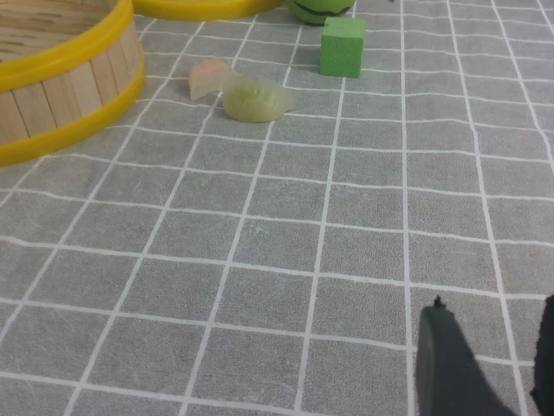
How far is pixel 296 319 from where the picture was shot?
258 mm

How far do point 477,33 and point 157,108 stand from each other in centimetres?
31.3

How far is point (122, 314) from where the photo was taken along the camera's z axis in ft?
0.864

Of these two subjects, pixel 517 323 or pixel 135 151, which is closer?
pixel 517 323

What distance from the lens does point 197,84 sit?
0.432 metres

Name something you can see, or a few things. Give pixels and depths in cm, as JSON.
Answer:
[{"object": "grey tablecloth", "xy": [268, 243], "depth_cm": 29.7}]

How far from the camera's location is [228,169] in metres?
0.350

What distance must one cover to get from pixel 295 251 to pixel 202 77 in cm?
21.1

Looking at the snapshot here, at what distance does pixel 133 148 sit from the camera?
0.369 meters

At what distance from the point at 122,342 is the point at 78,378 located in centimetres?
2.4

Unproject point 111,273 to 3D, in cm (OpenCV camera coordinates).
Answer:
(-8.9, 3.5, 28.3)

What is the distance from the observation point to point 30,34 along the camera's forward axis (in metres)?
0.447

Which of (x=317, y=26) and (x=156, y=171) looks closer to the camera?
(x=156, y=171)

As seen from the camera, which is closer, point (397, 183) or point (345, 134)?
point (397, 183)

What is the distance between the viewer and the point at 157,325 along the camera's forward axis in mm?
258

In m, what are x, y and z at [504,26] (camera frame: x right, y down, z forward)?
(0.223, -0.178, 0.514)

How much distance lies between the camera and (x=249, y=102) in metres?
0.383

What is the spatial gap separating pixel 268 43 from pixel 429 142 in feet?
0.641
